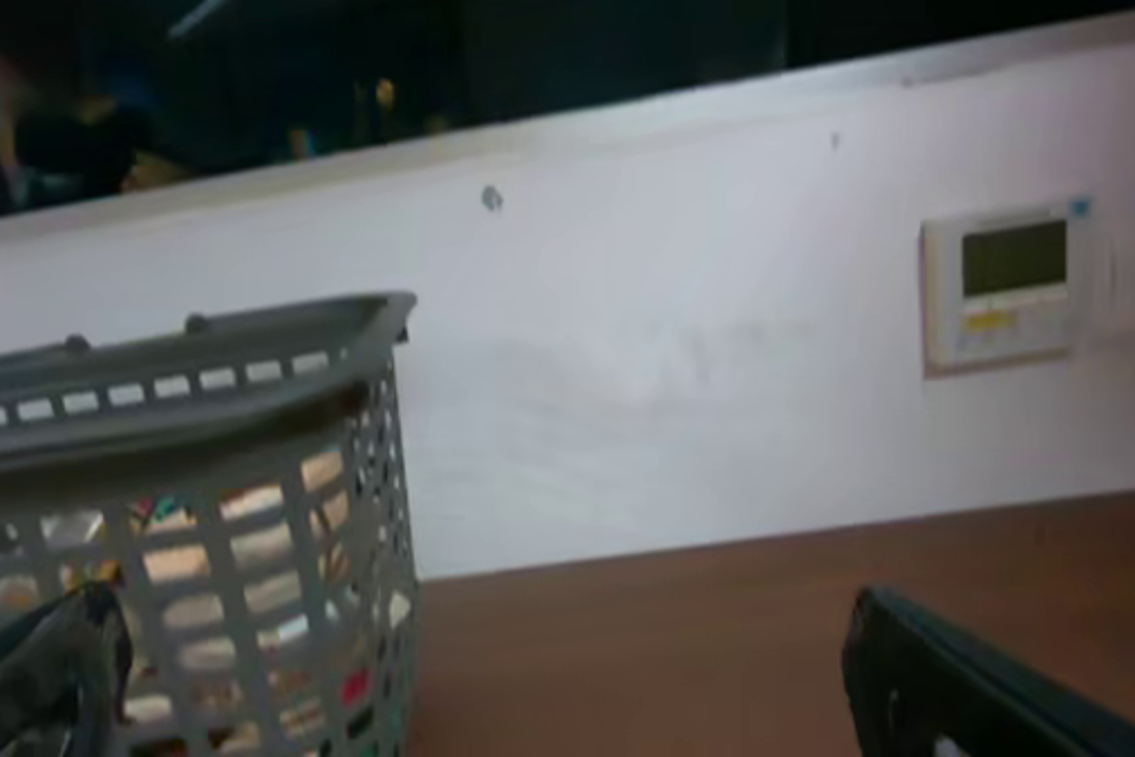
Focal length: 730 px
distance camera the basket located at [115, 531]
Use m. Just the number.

0.286

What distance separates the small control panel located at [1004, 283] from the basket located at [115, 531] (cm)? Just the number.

64.2

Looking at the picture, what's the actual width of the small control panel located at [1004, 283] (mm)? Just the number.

128

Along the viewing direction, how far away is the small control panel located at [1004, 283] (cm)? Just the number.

57.5

